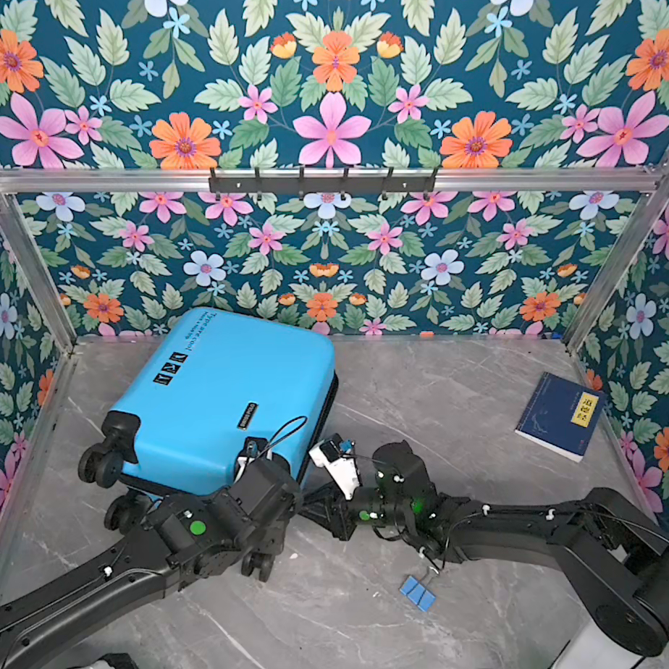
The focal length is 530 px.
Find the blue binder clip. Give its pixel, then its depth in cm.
(410, 588), 85.4 cm
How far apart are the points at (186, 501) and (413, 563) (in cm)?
49.1
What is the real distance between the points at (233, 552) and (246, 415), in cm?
29.7
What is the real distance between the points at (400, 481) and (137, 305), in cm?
75.7
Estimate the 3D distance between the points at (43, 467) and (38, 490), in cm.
5.7
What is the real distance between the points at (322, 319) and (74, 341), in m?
0.582
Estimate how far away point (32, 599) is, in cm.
45.1
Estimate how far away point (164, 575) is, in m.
0.492
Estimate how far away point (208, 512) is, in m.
0.554
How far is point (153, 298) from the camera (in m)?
1.172
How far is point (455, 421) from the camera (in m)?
1.089
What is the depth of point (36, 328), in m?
1.146
